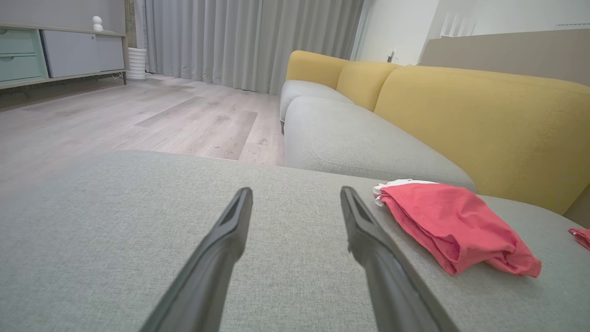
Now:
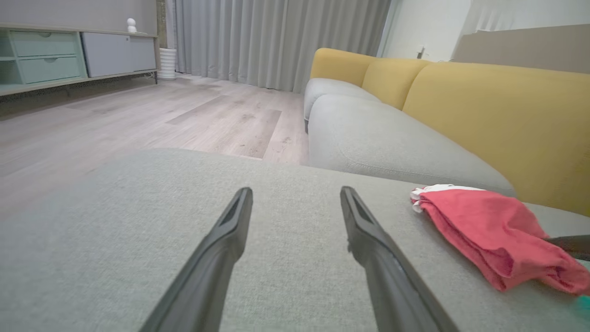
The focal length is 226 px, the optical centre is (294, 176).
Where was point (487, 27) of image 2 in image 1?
[451, 33]
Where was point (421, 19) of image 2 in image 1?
[390, 25]
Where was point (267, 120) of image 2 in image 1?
[243, 122]
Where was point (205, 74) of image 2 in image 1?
[178, 74]
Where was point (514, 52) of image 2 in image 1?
[474, 56]
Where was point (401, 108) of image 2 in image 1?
[372, 109]
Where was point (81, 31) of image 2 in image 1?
[41, 29]
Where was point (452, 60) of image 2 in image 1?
[420, 63]
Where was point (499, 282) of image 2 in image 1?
[450, 266]
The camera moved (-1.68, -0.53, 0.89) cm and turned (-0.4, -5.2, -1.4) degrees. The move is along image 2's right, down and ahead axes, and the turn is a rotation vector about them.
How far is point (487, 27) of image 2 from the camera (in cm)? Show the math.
In image 1: (451, 33)
Lens distortion: too large to triangulate
Estimated depth ~ 142.7 cm
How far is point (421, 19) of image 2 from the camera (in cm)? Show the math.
In image 1: (390, 25)
Lens distortion: small
With the camera's turn undone = (390, 25) rotated by (0.4, 5.2, 1.4) degrees = (420, 19)
Parallax in x = 420 - 421 = -1 px, too small to triangulate
Estimated depth ~ 206.2 cm
